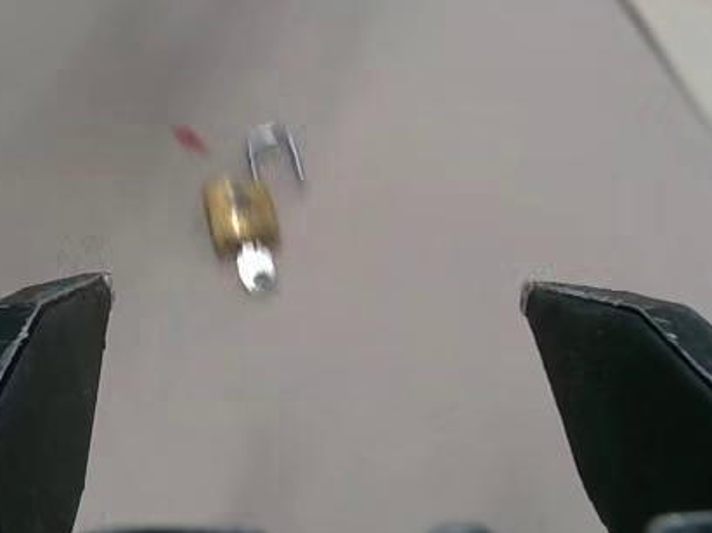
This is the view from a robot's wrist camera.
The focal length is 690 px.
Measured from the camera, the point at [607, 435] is 3 inches away.
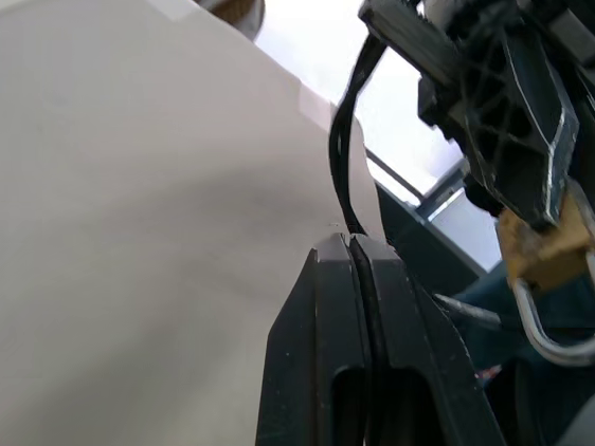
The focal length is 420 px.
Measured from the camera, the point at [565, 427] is 11 inches away.
